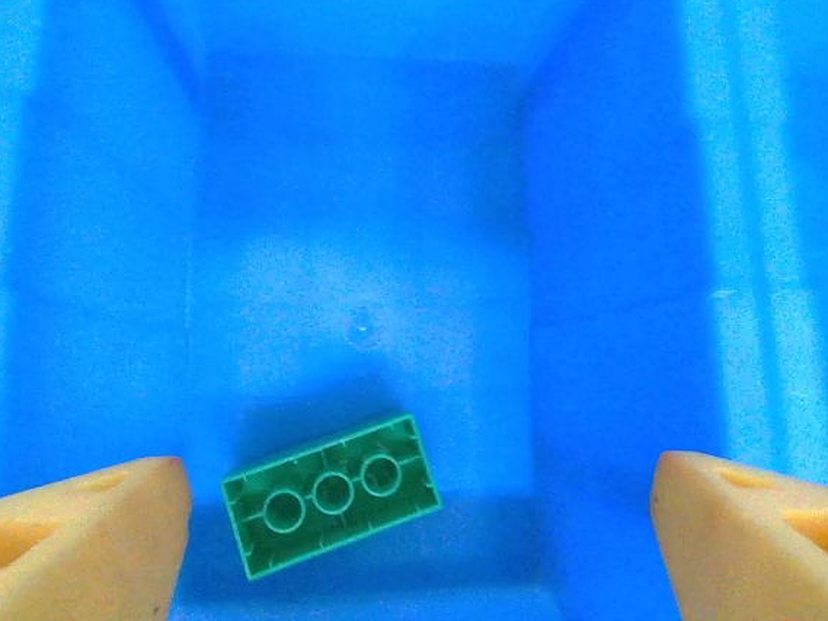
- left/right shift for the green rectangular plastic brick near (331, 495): Left: 2.7 cm
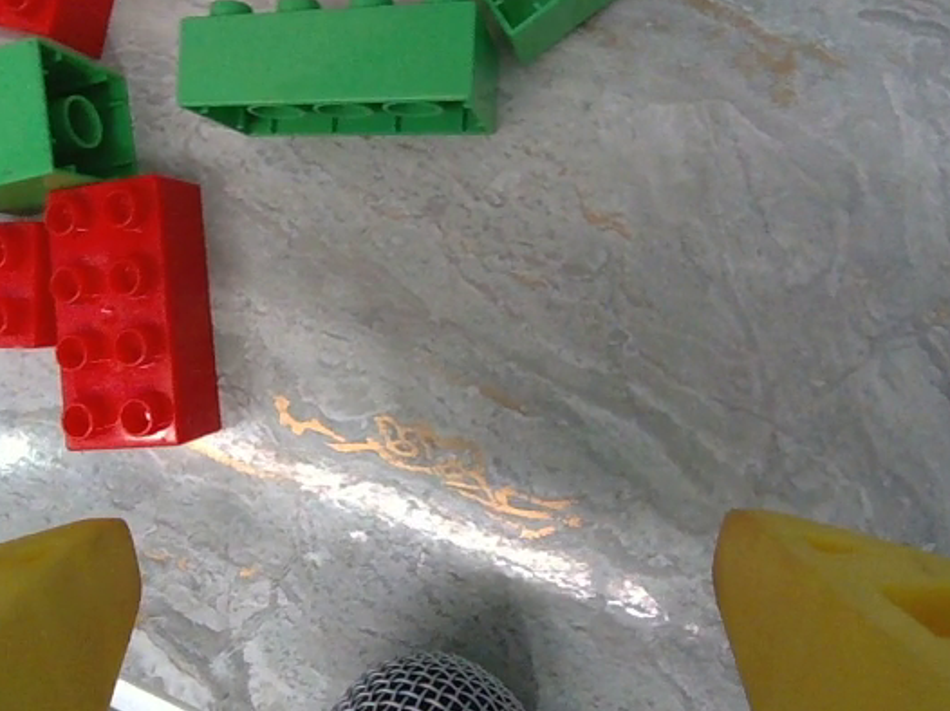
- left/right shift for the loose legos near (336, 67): Left: 1.7 cm
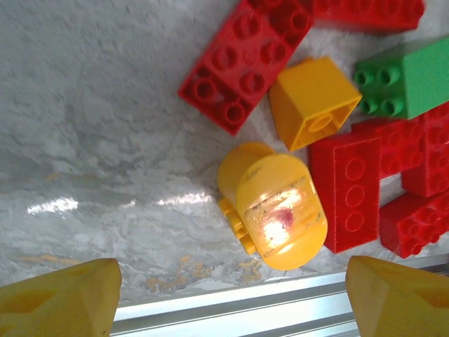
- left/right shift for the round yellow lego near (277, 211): Right: 2.0 cm
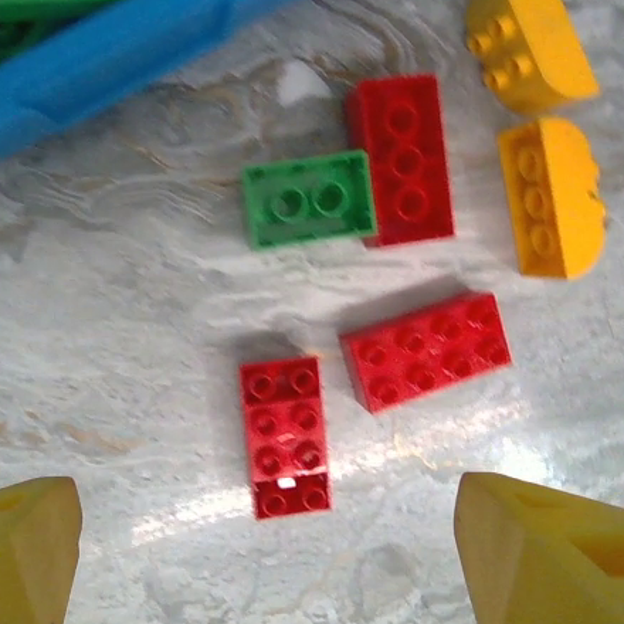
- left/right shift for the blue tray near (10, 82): Left: 7.6 cm
